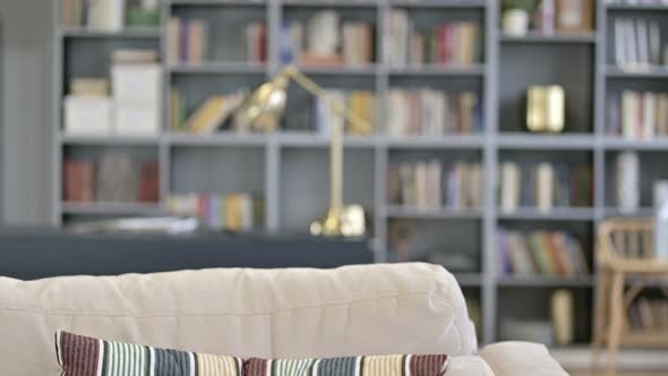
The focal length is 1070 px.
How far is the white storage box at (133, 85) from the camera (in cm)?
583.6
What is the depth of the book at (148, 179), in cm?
593.0
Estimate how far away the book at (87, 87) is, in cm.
588.7
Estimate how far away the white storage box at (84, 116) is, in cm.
582.4
